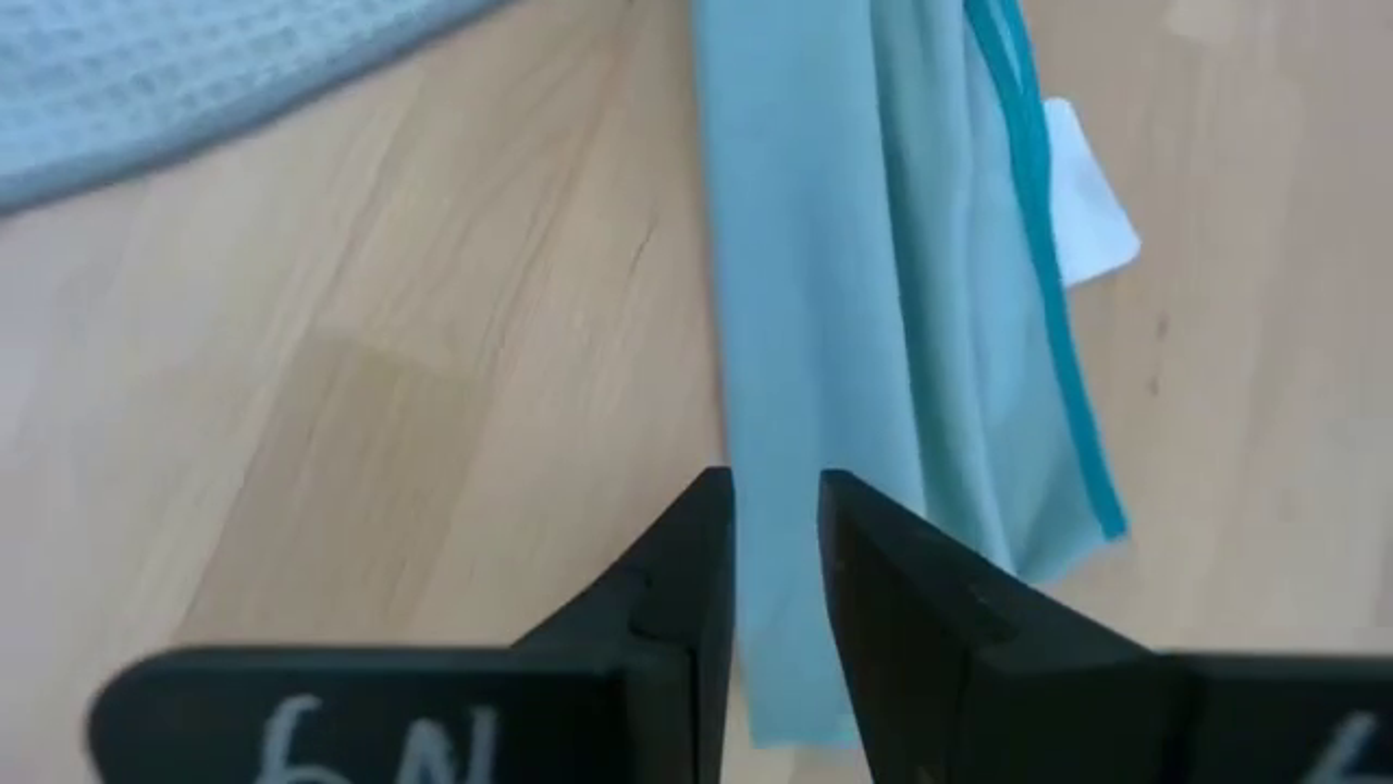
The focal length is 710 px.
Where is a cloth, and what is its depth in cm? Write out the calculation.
Pixel: (902, 377)
Edges: (723, 376), (1071, 350)
Size in the image = sqrt((1071 - 723)^2 + (376 - 350)^2) = 349 px
Real size: about 9.4 cm
Distance from the camera = focal length * real size / size in the image = 710 * 9.4 / 349 = 19.1 cm
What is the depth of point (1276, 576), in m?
0.188
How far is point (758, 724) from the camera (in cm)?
16.5
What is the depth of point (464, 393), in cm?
16.7
